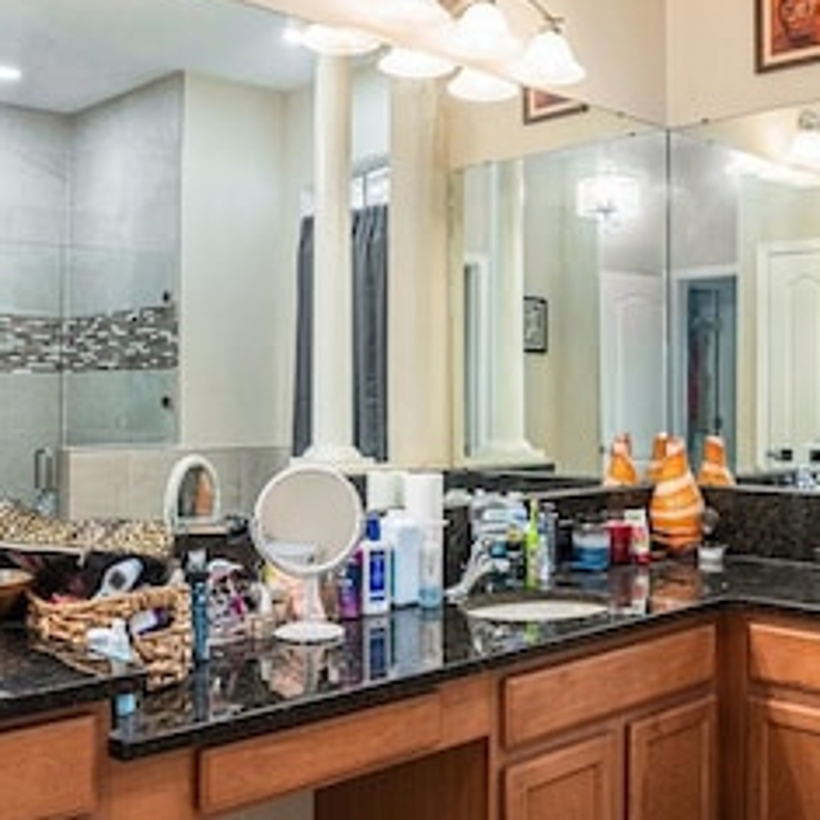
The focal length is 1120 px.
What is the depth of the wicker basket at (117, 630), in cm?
187.4
